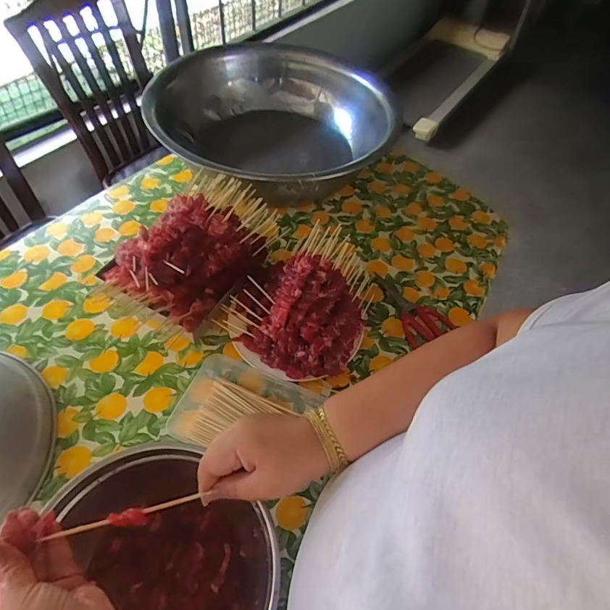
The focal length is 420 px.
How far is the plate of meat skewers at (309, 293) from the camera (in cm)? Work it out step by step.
Edge pixels: (317, 222), (317, 380)
Actual size ≈ 30.2 cm
Size in pixels = 380 − 222 = 158 px
Depth = focal length × actual size ÷ size in pixels = 420 × 30.2 ÷ 158 = 80.3 cm
